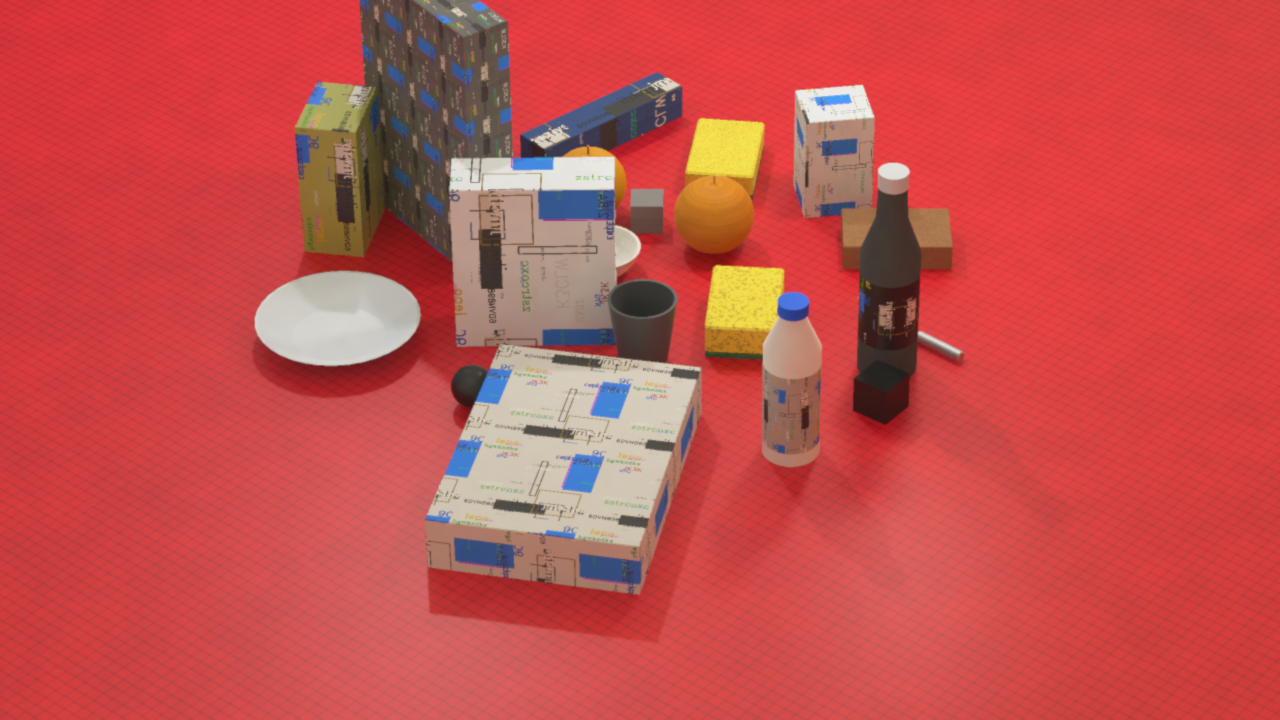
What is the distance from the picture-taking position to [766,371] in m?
3.42

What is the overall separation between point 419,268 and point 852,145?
47.3 cm

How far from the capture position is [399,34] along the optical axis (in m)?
3.67

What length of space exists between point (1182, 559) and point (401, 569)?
0.73 meters

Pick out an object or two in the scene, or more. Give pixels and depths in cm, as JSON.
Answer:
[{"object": "box", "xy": [435, 100], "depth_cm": 365.6}, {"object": "bottle", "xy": [889, 279], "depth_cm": 350.0}]

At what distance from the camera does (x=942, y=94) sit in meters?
4.02

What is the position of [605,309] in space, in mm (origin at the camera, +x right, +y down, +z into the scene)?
(-35, -51, 3605)

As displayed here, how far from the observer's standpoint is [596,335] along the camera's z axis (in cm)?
362.3

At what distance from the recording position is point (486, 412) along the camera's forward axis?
11.294 feet

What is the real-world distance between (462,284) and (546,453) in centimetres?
27.2

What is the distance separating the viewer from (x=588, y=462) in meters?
3.38

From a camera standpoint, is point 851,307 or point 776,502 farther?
point 851,307

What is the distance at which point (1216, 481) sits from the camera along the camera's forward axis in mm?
3436

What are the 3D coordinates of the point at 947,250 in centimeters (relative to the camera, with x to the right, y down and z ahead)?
(31.9, -11.4, 372.2)

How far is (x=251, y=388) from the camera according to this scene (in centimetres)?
357.6

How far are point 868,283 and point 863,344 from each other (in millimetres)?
76

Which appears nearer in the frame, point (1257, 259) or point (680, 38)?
point (1257, 259)

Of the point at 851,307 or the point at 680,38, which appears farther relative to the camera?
the point at 680,38
